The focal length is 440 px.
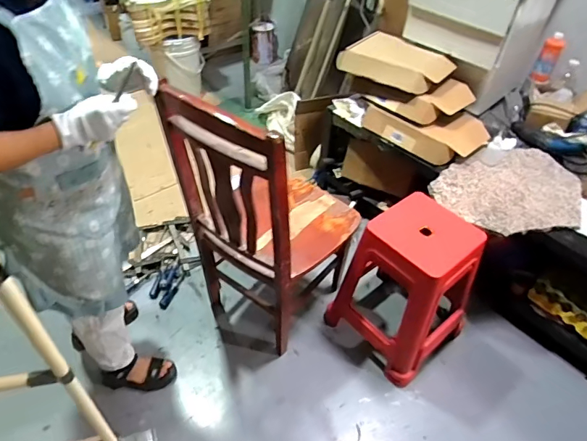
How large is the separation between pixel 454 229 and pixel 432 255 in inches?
3.96

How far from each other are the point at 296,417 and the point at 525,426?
2.356 ft

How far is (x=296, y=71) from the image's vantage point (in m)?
2.48

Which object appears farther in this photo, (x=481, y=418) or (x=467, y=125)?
(x=467, y=125)

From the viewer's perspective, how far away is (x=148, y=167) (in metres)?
2.19

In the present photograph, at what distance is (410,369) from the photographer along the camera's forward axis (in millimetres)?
1394

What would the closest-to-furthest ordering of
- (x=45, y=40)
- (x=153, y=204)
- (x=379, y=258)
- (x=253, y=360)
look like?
(x=45, y=40)
(x=379, y=258)
(x=253, y=360)
(x=153, y=204)

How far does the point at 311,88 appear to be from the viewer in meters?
2.29

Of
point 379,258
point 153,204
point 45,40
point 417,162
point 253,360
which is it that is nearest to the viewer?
point 45,40

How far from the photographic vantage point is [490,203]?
1424 mm

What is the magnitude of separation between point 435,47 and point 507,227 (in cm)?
83.1

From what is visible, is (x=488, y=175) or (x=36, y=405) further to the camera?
(x=488, y=175)

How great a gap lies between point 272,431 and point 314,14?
6.533ft

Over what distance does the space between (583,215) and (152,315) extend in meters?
1.48

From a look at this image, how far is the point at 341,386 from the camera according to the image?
4.679ft

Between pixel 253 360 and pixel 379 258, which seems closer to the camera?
pixel 379 258

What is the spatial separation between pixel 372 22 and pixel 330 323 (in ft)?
4.58

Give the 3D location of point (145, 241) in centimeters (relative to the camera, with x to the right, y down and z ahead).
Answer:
(-61.6, 8.6, 182.3)

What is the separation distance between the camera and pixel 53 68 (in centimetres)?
75.3

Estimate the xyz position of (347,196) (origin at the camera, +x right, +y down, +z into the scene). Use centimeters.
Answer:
(23.3, -10.2, 189.2)

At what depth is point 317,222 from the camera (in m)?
1.39

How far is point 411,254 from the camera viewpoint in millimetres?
1325

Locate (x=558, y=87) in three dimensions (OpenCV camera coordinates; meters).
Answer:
(1.015, -0.510, 1.680)
